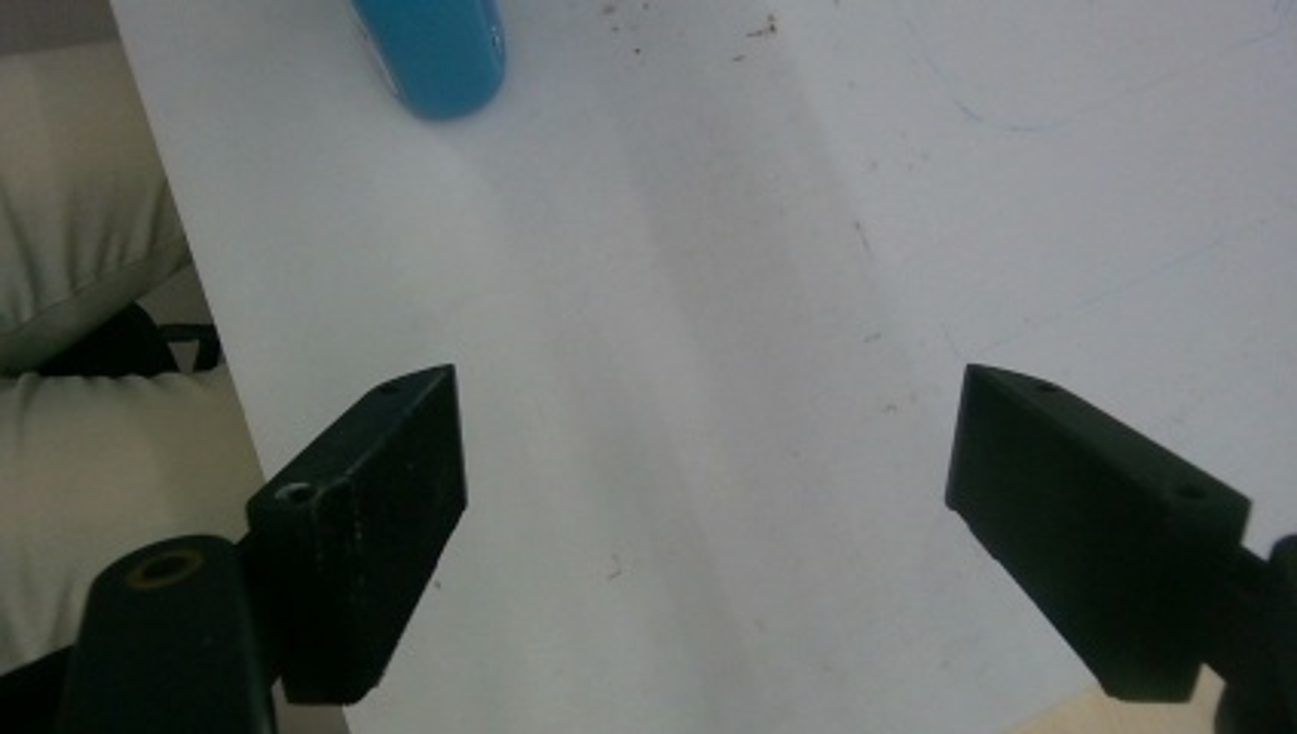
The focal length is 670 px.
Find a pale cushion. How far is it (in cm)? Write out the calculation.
Position in the image: (93, 237)
Opposite edges: (94, 44), (94, 325)
Size in the image = 325 − 44 = 281 px
Physical size ≈ 17.9 cm
Distance from the camera = focal length × physical size ÷ size in the image = 670 × 17.9 ÷ 281 = 42.7 cm
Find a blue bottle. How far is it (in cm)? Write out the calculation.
Position in the image: (435, 38)
Opposite edges: (377, 59), (503, 59)
Size in the image = 503 − 377 = 126 px
Physical size ≈ 4.4 cm
Distance from the camera = focal length × physical size ÷ size in the image = 670 × 4.4 ÷ 126 = 23.4 cm
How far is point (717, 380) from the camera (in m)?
0.245
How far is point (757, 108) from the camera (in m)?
0.267
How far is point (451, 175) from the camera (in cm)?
25.5
